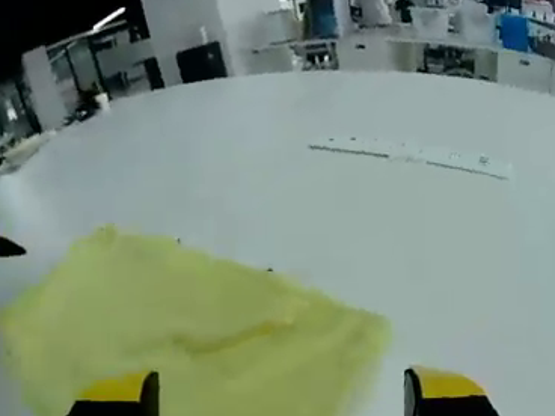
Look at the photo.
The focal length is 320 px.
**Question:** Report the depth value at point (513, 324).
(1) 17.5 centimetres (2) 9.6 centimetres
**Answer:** 1

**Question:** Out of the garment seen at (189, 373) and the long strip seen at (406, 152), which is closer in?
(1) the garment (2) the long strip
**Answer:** 1

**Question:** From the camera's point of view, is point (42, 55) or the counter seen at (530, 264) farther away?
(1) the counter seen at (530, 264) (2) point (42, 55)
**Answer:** 2

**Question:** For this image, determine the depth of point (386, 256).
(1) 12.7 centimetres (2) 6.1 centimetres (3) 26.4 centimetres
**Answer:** 3

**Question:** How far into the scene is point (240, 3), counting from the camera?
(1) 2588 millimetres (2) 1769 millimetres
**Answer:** 1

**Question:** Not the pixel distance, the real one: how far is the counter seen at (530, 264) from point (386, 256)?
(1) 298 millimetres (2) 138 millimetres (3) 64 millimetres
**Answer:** 2

